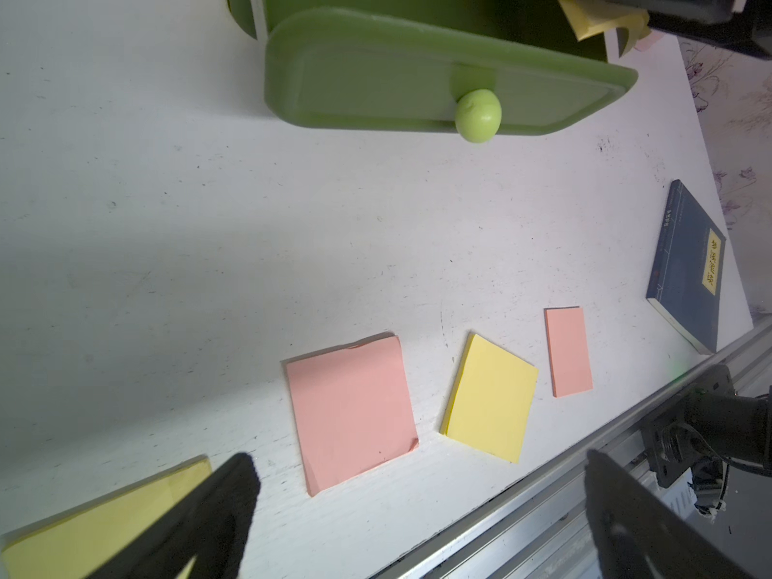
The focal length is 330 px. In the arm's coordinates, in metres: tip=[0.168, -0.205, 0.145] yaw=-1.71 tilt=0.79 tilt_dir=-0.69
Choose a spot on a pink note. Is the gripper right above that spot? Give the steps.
Pink note: at (351, 396)
Going straight down, the gripper lands at: (333, 403)
Offset right in the picture ≈ 0.011 m
Offset up in the picture ≈ 0.004 m
Picture right, in the arm's axes = (cos(yaw), sin(yaw)) = (cos(-1.71), sin(-1.71)) = (-0.139, -0.990)
Picture up, in the arm's axes = (-sin(yaw), cos(yaw)) = (0.990, -0.139)
Move = offset right × picture right + offset up × picture up = 0.011 × (-0.139, -0.990) + 0.004 × (0.990, -0.139) = (0.002, -0.011) m
New position = tip + move = (0.168, -0.205) + (0.002, -0.011) = (0.170, -0.216) m
Length of the move = √(0.002² + (-0.011)²) = 0.011 m
Lined up (within 0.02 m)? 0.011 < 0.02, so yes
